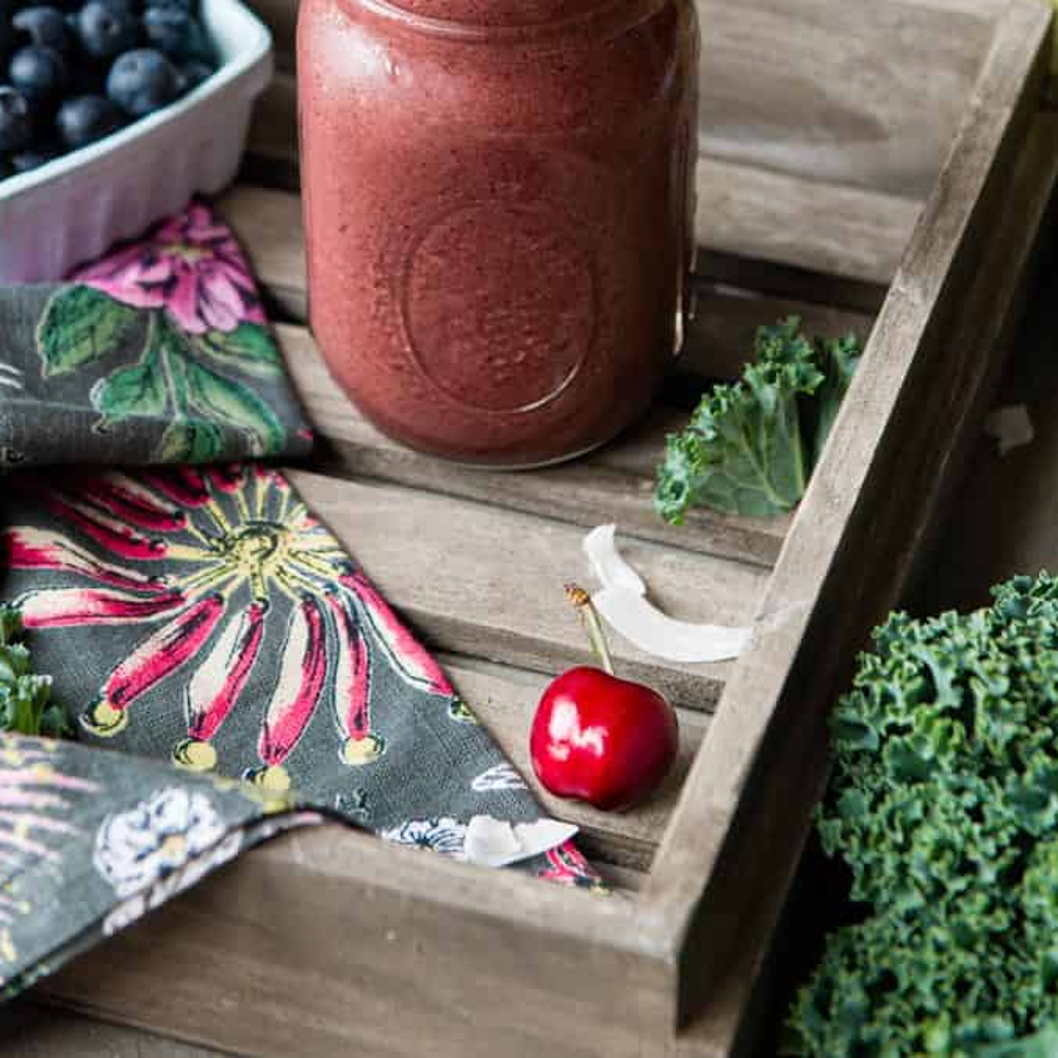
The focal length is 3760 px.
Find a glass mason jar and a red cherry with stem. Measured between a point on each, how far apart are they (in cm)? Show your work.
Glass mason jar: at (501, 130), depth ~ 71.0 cm
Red cherry with stem: at (600, 730), depth ~ 68.6 cm
Difference in the image plane ~ 11.0 cm
Depth difference = 71.0 - 68.6 = 2.4 cm
Straight-line distance = sqrt(difference in the image plane**2 + depth difference**2) = sqrt(11.0**2 + 2.4**2) = 11.3 cm
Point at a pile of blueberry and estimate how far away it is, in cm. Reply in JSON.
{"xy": [3, 41], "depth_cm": 80.8}
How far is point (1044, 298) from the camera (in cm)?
82.0
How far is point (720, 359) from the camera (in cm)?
78.4
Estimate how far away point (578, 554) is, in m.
0.743
